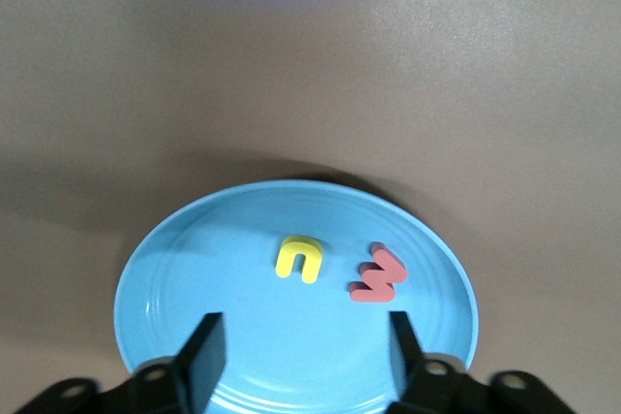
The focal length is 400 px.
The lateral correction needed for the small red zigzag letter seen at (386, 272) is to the right.
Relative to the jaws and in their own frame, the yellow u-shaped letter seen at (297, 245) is 7 mm to the left, 20 mm up and 48 mm forward.
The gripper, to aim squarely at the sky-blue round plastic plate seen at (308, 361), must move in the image down.
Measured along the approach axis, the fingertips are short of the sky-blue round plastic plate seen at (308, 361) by 80 mm.
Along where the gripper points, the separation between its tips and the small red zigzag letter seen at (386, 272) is 53 mm.
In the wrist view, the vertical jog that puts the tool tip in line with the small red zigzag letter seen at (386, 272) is 4 mm up.
